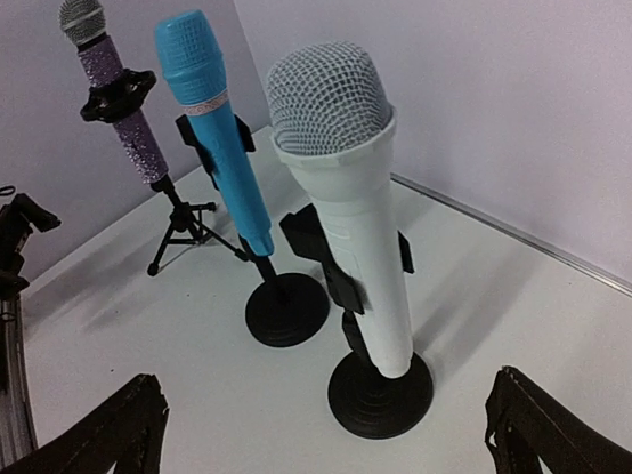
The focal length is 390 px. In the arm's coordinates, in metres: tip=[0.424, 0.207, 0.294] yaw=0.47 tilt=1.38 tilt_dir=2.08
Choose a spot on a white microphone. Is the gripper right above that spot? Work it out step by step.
White microphone: at (333, 120)
Where the gripper would land: below the picture
Error right in the picture: about 0.013 m
Error up in the picture: about 0.080 m
Picture right, in the arm's axes = (cos(yaw), sin(yaw)) = (cos(0.47), sin(0.47)) = (0.892, 0.453)
Picture up, in the arm's axes = (-sin(yaw), cos(yaw)) = (-0.453, 0.892)
Move = error right * picture right + error up * picture up = 0.013 * (0.892, 0.453) + 0.080 * (-0.453, 0.892) = (-0.025, 0.077) m
New position = tip + move = (0.424, 0.207) + (-0.025, 0.077) = (0.399, 0.284) m
Length of the move = sqrt((-0.025)^2 + 0.077^2) = 0.081 m
Lined up (within 0.02 m)? 0.081 >= 0.02, so no
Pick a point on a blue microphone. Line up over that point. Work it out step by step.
Blue microphone: at (189, 51)
Where the gripper would land: below the picture
Error right in the picture: about -0.079 m
Error up in the picture: about 0.207 m
Picture right, in the arm's axes = (cos(yaw), sin(yaw)) = (cos(0.47), sin(0.47)) = (0.892, 0.453)
Picture up, in the arm's axes = (-sin(yaw), cos(yaw)) = (-0.453, 0.892)
Move = error right * picture right + error up * picture up = -0.079 * (0.892, 0.453) + 0.207 * (-0.453, 0.892) = (-0.164, 0.149) m
New position = tip + move = (0.424, 0.207) + (-0.164, 0.149) = (0.260, 0.356) m
Length of the move = sqrt((-0.164)^2 + 0.149^2) = 0.222 m
Lined up before the move (within 0.02 m)? 0.222 >= 0.02, so no
